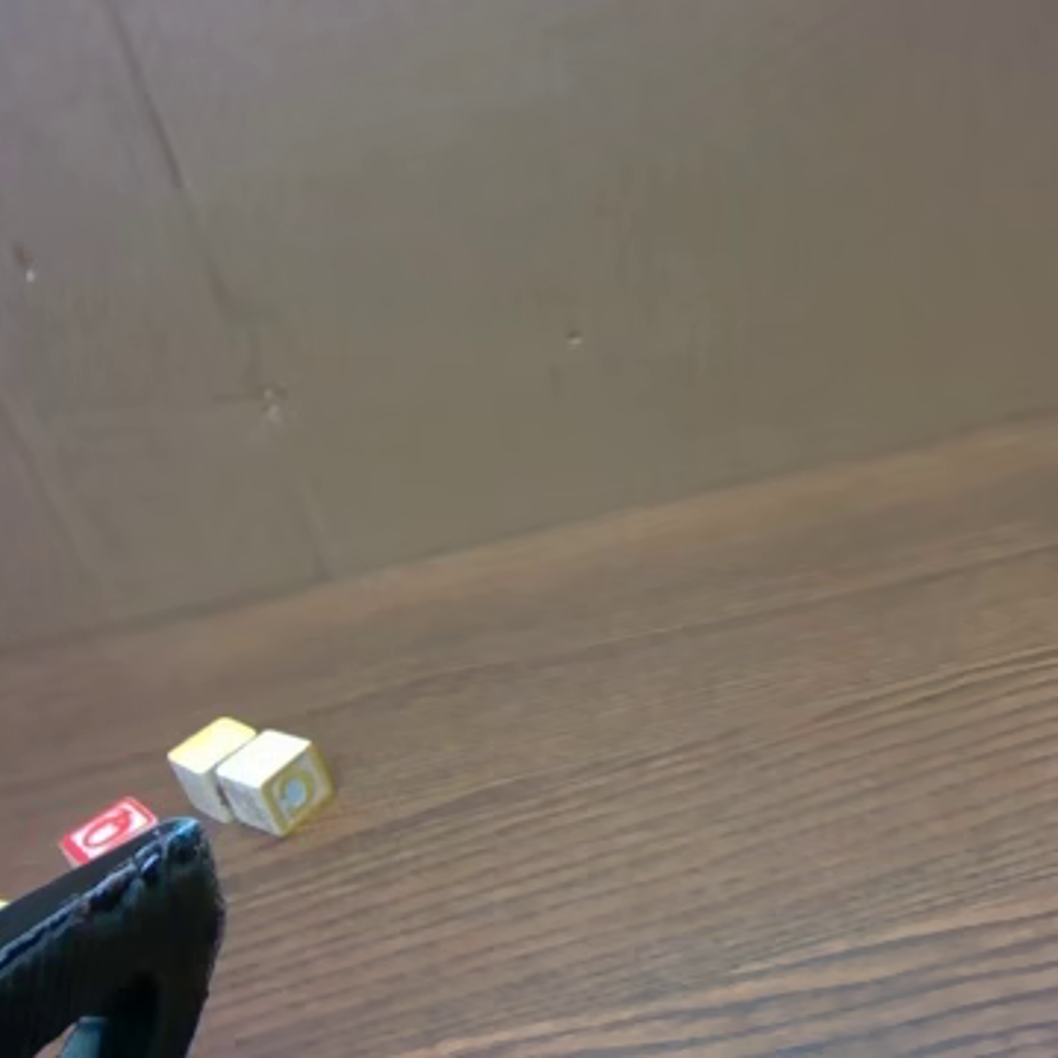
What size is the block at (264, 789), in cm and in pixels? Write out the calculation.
Physical size ≈ 4.2 cm
Edge pixels: (233, 812), (315, 754)
Size in the image = √((315 - 233)² + (812 - 754)²) = 100 px
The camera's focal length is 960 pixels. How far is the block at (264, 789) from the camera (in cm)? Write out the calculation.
Depth = focal length · physical size / size in the image = 960 · 4.2 / 100 = 40.3 cm
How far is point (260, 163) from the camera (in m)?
0.533
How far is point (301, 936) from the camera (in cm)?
35.0
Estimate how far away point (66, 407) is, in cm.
57.3
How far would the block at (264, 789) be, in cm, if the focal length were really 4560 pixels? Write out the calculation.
Depth = focal length · physical size / size in the image = 4560 · 4.2 / 100 = 191.5 cm
